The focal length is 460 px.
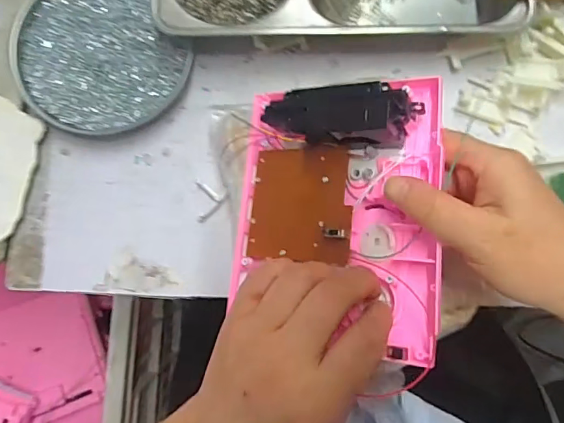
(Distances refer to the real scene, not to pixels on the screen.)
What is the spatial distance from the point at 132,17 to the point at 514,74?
312mm

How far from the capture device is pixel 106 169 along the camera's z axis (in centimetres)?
36.7

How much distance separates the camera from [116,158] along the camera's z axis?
367 millimetres

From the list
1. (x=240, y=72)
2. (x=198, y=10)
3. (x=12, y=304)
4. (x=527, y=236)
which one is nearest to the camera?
(x=527, y=236)

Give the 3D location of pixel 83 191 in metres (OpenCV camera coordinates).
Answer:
(-0.154, -0.017, 0.368)

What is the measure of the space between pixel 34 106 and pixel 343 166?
24.3cm

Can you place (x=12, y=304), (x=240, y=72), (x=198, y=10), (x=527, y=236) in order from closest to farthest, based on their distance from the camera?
(x=527, y=236)
(x=198, y=10)
(x=240, y=72)
(x=12, y=304)

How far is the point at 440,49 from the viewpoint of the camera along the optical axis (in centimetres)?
35.7

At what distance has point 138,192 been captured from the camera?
36.8 cm

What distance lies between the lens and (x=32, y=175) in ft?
1.21

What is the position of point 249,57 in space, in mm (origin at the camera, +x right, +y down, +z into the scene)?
(-26, -127, 367)

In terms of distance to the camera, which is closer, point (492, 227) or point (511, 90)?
point (492, 227)

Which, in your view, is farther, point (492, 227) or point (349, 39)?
point (349, 39)

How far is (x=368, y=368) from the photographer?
225mm

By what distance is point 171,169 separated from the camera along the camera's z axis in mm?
368

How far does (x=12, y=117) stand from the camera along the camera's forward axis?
0.37 m

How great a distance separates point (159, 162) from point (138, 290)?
0.326 ft

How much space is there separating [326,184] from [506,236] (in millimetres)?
110

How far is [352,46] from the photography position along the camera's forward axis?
35.9 cm

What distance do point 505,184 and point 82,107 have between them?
0.31 metres

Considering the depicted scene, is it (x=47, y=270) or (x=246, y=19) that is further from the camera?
(x=47, y=270)

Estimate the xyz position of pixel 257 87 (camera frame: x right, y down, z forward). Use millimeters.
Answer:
(-20, -103, 371)

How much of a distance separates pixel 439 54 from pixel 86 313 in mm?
578
